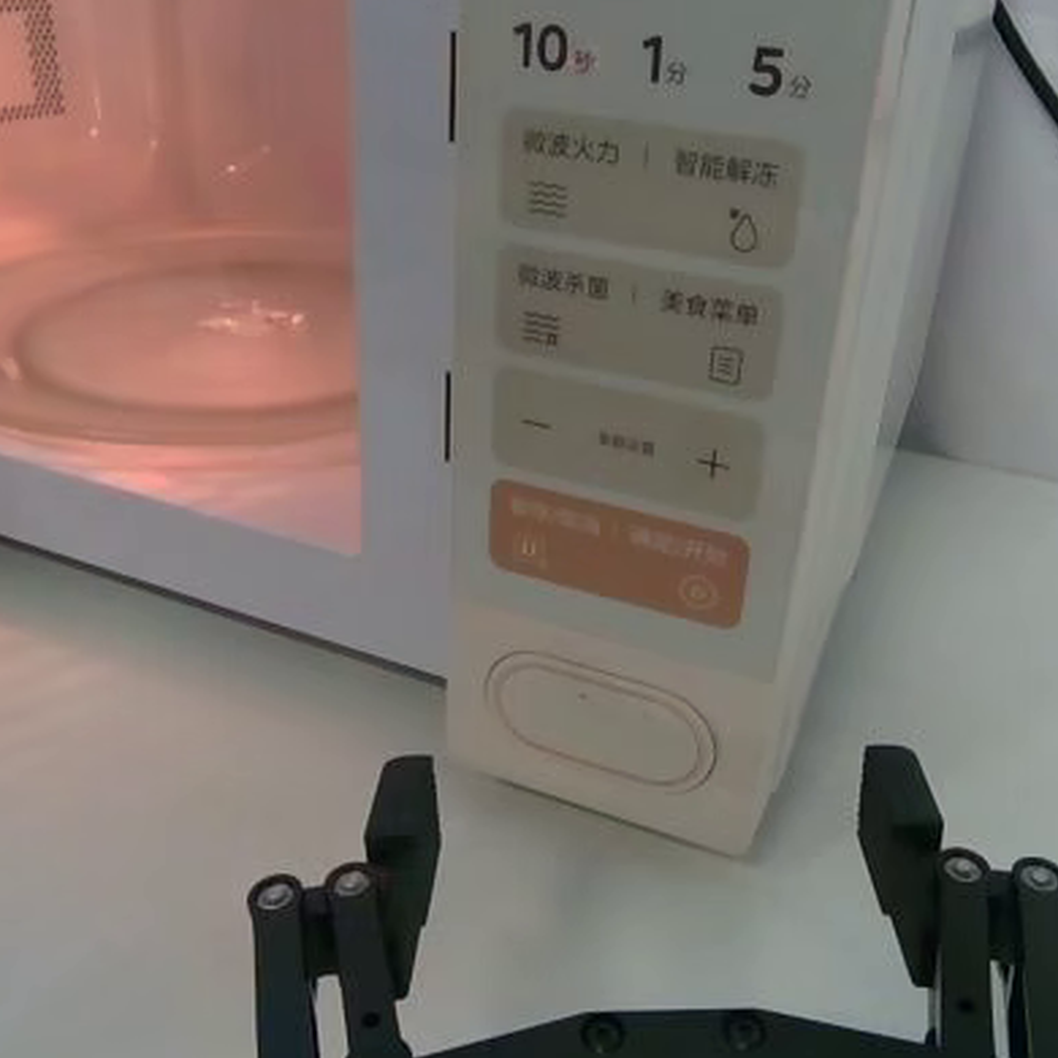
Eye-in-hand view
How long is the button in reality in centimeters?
5.7 centimeters
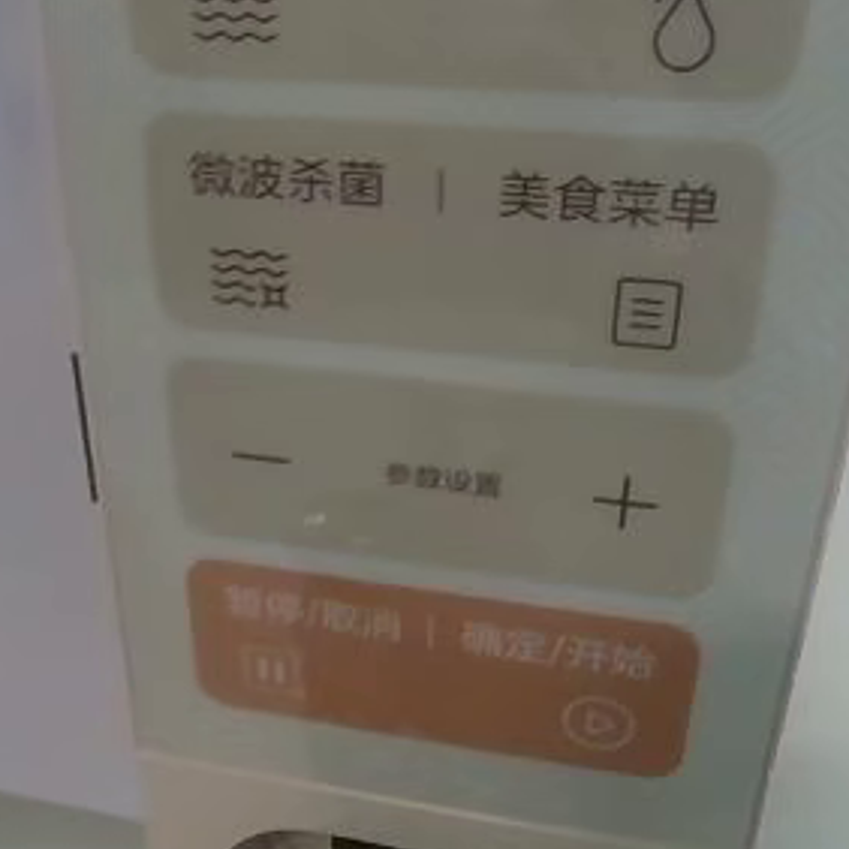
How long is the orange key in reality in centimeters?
5.9 centimeters
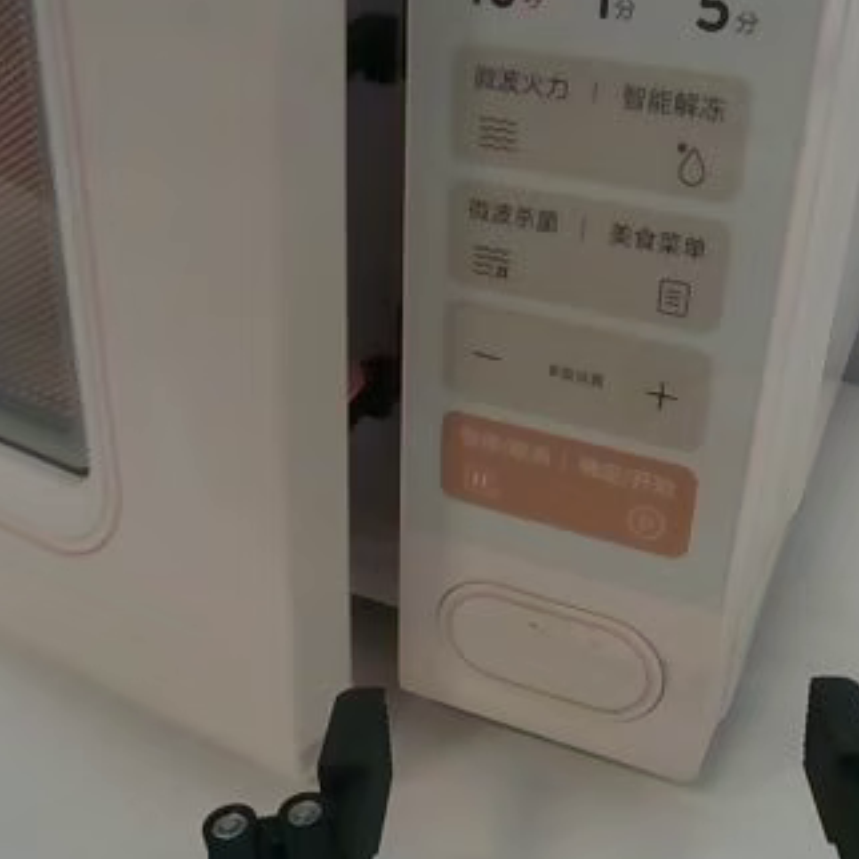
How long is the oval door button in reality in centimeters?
5.6 centimeters
